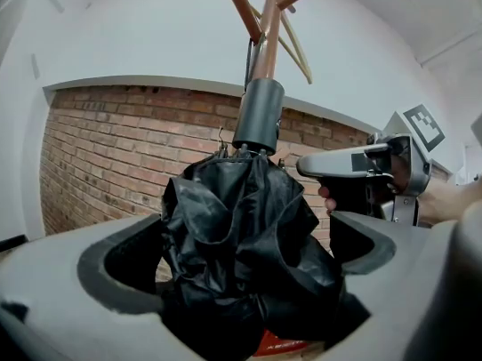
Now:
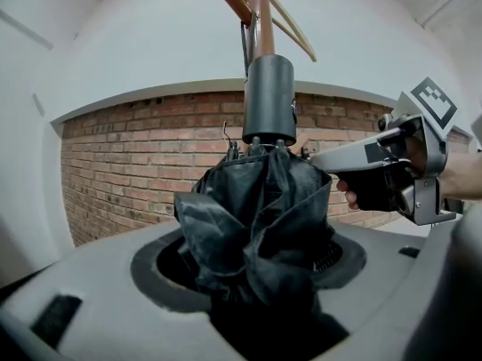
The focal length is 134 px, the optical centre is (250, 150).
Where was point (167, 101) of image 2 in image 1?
[163, 92]
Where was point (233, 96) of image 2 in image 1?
[228, 100]
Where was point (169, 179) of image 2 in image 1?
[151, 169]
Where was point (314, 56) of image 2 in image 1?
[310, 79]
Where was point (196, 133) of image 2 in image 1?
[185, 129]
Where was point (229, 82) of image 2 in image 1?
[228, 86]
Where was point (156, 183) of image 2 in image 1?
[137, 171]
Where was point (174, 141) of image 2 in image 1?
[163, 133]
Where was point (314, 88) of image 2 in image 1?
[306, 107]
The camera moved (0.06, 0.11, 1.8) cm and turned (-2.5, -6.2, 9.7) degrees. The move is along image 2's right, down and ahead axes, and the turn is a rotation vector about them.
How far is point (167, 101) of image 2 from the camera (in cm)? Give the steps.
Match in image 1: (163, 92)
Lens distortion: too large to triangulate
Depth by eye ≈ 56.8 cm
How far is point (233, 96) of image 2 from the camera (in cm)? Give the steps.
Match in image 1: (228, 100)
Lens distortion: small
With the camera's turn undone = (228, 100) rotated by (2.5, 6.2, -9.7) degrees = (234, 97)
Disparity in x = 234 − 233 = 1 px, too small to triangulate
Depth by eye ≈ 57.0 cm
